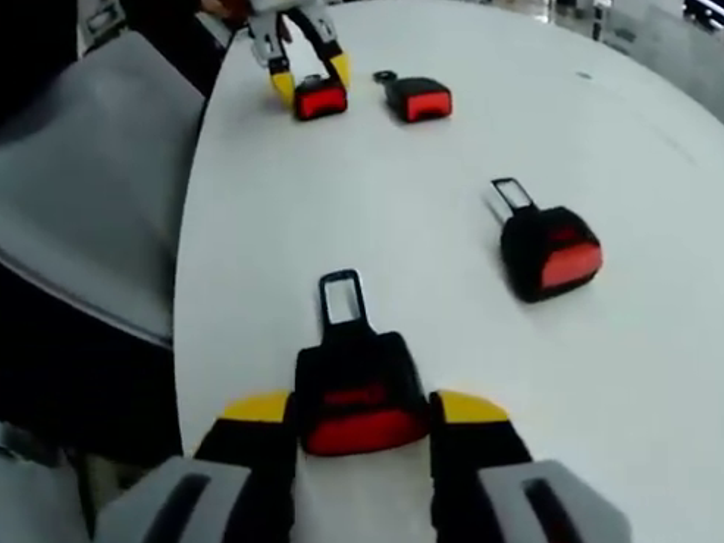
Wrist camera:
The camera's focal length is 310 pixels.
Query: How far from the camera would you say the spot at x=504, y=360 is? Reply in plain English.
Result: Estimated at 13.3 centimetres.
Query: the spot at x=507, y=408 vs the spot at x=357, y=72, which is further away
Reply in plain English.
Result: That's the spot at x=357, y=72.
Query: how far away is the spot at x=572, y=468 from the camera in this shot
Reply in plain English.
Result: Around 9.5 centimetres.
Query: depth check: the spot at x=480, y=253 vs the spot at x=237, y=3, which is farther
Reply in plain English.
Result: The more distant is the spot at x=237, y=3.
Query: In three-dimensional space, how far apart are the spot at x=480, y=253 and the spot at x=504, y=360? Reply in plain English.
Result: The distance is about 6.5 centimetres.
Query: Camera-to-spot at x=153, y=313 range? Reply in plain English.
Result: About 16.7 centimetres.
